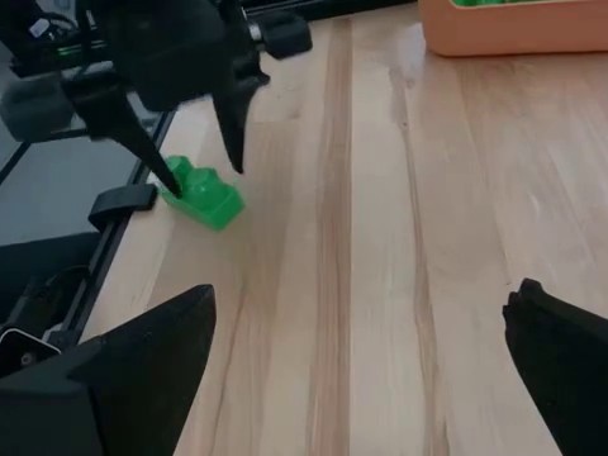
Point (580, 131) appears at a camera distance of 286 mm.
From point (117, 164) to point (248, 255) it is 246 mm.
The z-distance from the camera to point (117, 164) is 451 mm.
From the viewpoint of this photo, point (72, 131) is 231 mm away.
